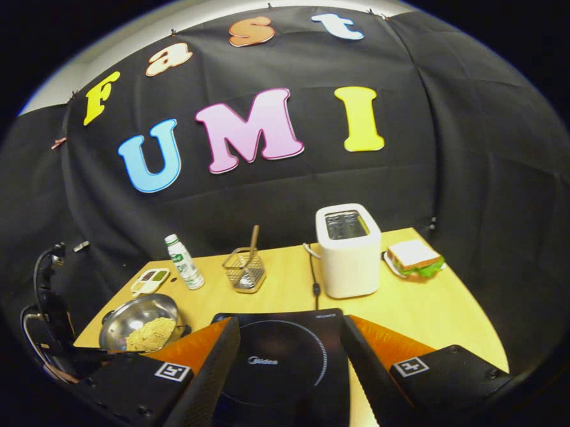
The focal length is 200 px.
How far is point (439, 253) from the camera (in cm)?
79.9
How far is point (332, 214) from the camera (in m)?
0.522
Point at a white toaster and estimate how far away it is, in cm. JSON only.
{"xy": [347, 229], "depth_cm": 42.8}
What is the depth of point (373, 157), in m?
0.710
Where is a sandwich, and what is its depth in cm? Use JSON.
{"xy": [412, 258], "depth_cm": 41.5}
